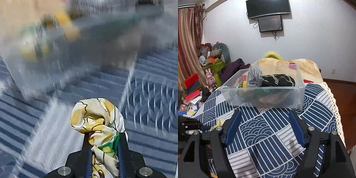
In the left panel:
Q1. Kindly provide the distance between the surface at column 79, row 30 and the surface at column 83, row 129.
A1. 3.8 in.

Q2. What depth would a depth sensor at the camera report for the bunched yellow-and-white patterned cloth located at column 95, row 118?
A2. 4.7 in.

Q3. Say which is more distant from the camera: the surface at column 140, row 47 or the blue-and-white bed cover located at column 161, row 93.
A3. The surface at column 140, row 47.

